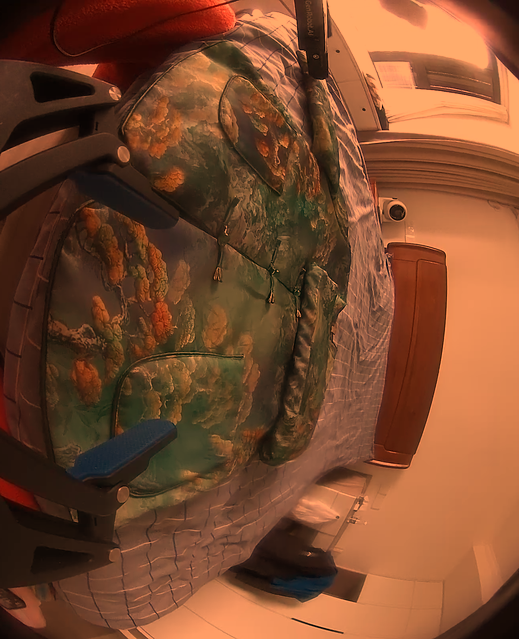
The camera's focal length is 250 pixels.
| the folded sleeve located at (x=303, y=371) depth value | 367 mm |
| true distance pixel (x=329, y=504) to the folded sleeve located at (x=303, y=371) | 1810 mm |
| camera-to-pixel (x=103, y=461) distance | 64 mm |
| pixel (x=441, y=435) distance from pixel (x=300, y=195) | 2273 mm |
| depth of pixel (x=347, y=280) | 586 mm |
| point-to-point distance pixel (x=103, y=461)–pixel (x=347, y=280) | 627 mm |
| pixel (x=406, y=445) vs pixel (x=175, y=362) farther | pixel (x=406, y=445) |
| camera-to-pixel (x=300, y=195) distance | 343 mm |
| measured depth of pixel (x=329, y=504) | 1439 mm |
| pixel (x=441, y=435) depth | 1435 mm |
